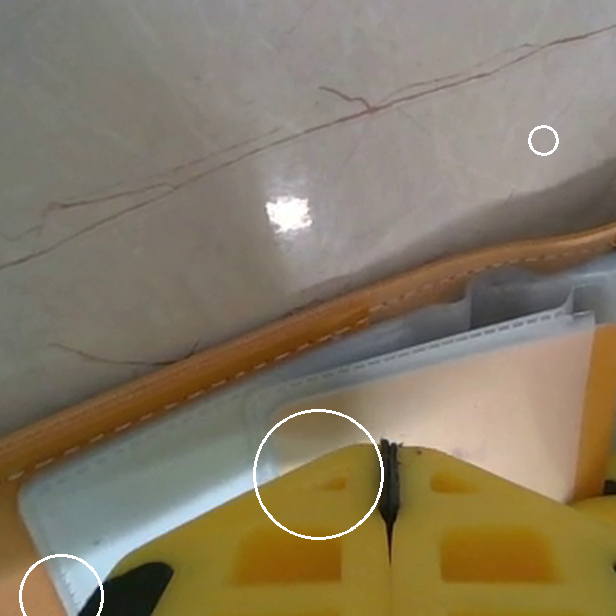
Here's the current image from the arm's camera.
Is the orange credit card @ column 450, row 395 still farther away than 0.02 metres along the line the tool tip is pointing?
No
